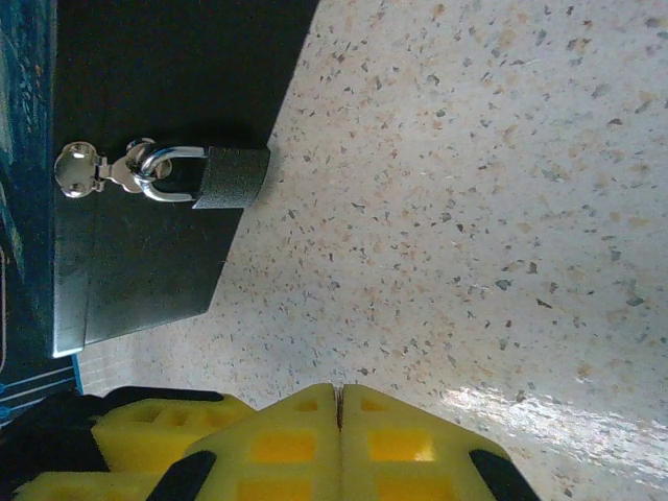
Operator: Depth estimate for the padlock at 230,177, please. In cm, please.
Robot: 16.9 centimeters
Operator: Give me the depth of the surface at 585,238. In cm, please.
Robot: 10.2 centimeters
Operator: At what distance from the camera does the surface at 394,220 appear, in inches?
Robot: 5.6 inches
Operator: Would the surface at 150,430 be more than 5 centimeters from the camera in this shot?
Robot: yes
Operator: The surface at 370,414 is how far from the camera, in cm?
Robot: 7.5 centimeters
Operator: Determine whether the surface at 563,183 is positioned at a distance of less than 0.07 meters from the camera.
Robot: no
